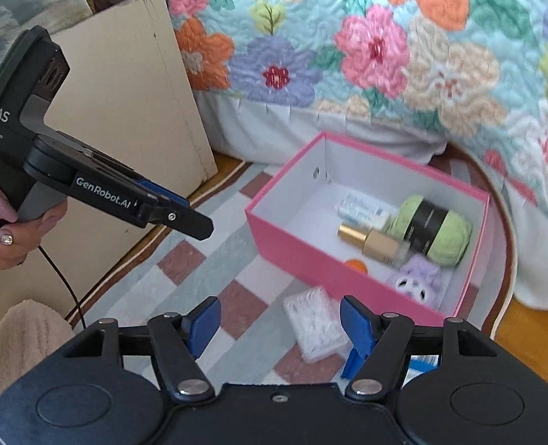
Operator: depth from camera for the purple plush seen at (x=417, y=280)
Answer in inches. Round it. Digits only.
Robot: 14
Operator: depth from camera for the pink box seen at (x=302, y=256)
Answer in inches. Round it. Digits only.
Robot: 14
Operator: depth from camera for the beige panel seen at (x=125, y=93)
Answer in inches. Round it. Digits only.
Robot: 14
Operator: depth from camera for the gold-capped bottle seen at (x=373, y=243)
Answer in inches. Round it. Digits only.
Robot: 16
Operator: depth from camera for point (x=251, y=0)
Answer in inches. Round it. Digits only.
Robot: 15
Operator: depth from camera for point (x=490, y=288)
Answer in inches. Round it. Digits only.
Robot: 14
